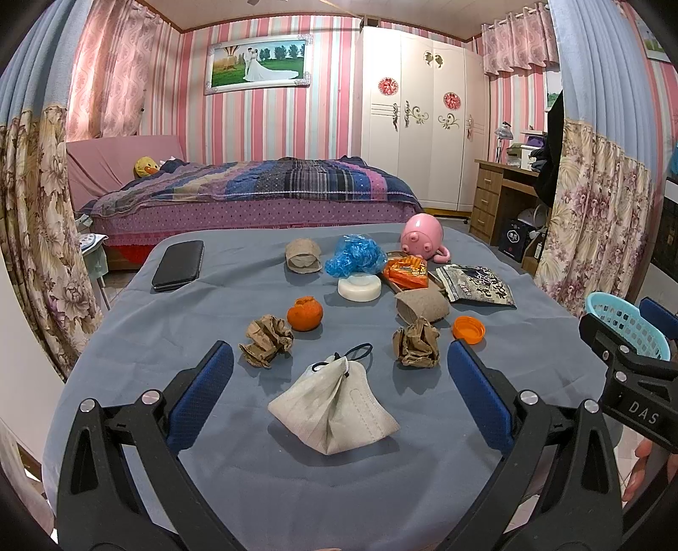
Could you figure out which of the spot at pixel <328, 435> and the spot at pixel <444, 176> is farther away? -> The spot at pixel <444, 176>.
depth of the spot at pixel <258, 100>
In metres, please. -> Approx. 2.55 meters.
What's the camera's distance to the spot at pixel <286, 149> in metres? -> Approx. 2.89 meters.
Is the spot at pixel <410, 116> less than 1 meter from the camera? (Y/N) -> N.
